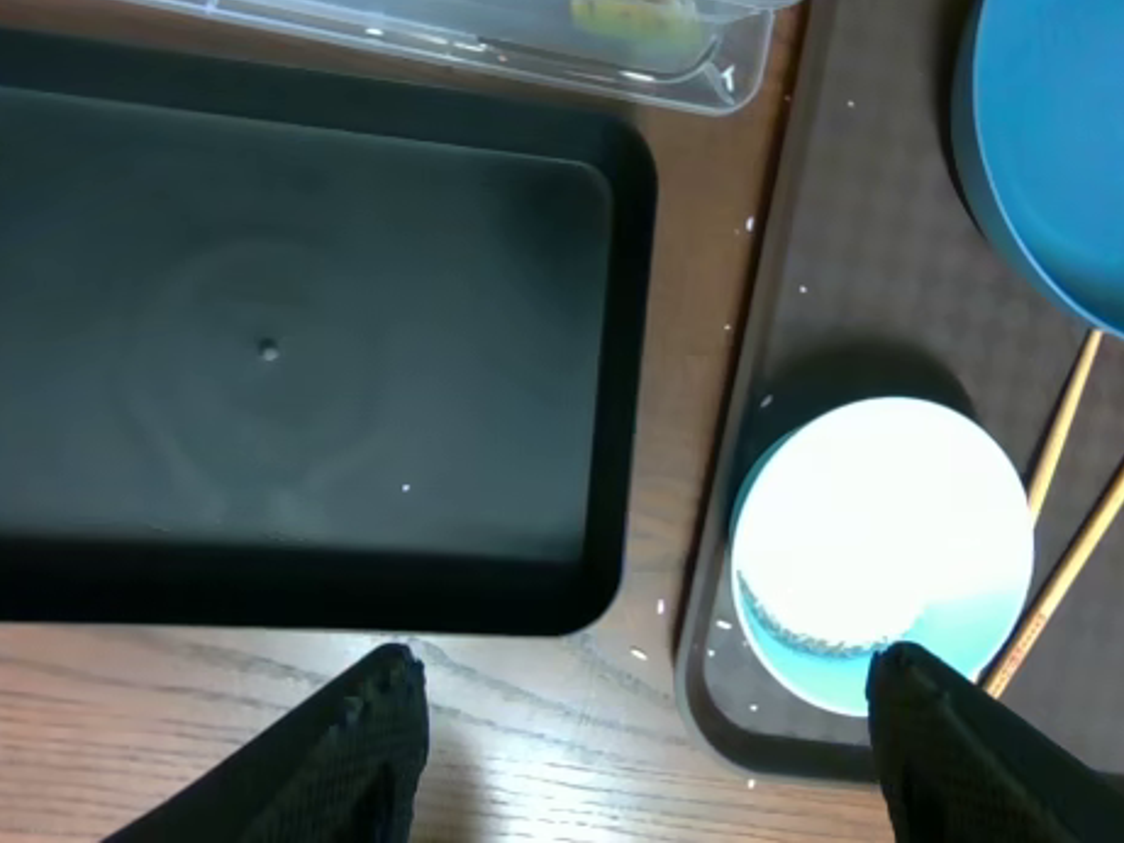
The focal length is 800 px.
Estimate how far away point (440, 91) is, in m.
0.285
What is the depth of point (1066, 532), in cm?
35.8
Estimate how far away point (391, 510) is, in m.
0.306
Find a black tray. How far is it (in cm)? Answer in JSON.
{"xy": [247, 330], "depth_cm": 29.2}
